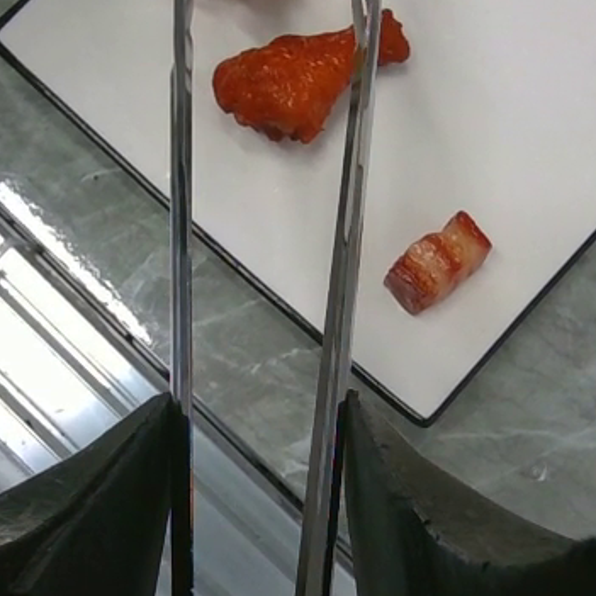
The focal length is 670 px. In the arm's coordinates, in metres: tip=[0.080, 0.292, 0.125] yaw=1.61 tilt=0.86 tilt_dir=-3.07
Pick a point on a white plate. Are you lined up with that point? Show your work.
White plate: pixel (571, 46)
Going straight down, the gripper lands at: (281, 371)
Error right in the image ≈ 0.110 m
Error up in the image ≈ 0.123 m
Image right, in the arm's axes = (cos(yaw), sin(yaw)) = (cos(1.61), sin(1.61)) = (-0.039, 0.999)
Image up, in the arm's axes = (-sin(yaw), cos(yaw)) = (-0.999, -0.039)
Move = error right * image right + error up * image up = 0.110 * (-0.039, 0.999) + 0.123 * (-0.999, -0.039) = (-0.127, 0.105) m
Goal = tip + move = (0.080, 0.292) + (-0.127, 0.105) = (-0.047, 0.397) m
Length of the move = sqrt((-0.127)^2 + 0.105^2) = 0.165 m
Lined up (within 0.02 m)? 0.165 >= 0.02, so no
